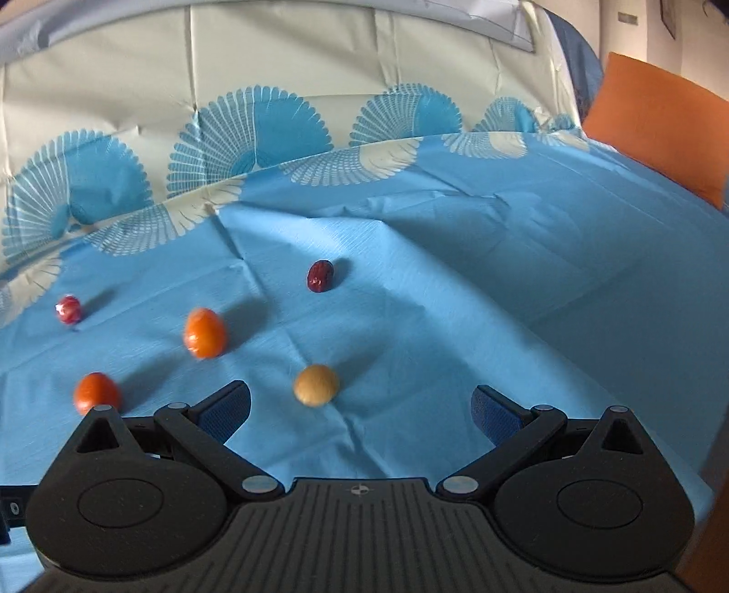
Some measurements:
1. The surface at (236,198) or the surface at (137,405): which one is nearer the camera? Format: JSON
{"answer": "surface at (137,405)"}
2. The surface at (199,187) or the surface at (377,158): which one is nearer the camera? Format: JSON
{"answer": "surface at (199,187)"}
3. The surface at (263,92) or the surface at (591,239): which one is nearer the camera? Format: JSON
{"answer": "surface at (591,239)"}
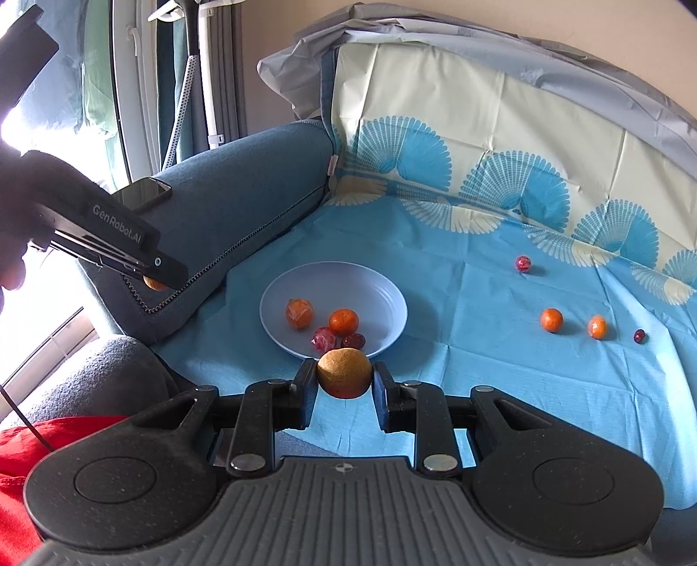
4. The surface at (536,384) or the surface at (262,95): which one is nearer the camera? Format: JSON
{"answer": "surface at (536,384)"}
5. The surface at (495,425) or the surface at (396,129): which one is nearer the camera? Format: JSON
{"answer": "surface at (495,425)"}
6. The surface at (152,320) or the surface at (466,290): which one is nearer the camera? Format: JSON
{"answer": "surface at (152,320)"}
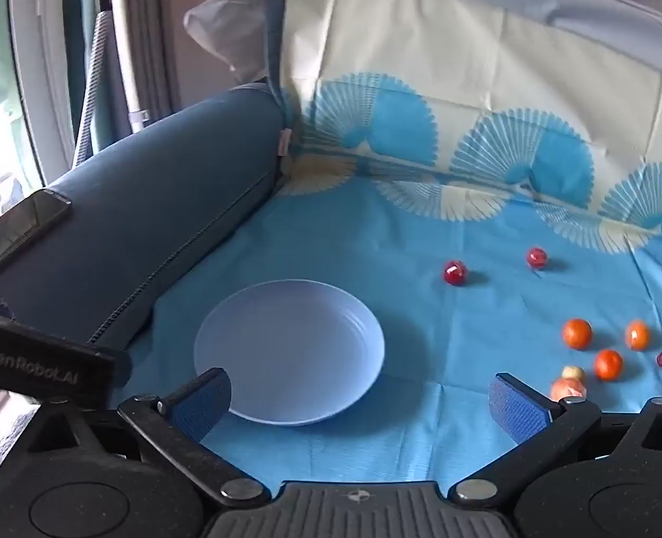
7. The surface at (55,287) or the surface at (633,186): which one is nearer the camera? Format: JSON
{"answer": "surface at (55,287)"}
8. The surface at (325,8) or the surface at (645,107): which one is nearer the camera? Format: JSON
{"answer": "surface at (645,107)"}
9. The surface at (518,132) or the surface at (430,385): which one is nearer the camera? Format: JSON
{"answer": "surface at (430,385)"}
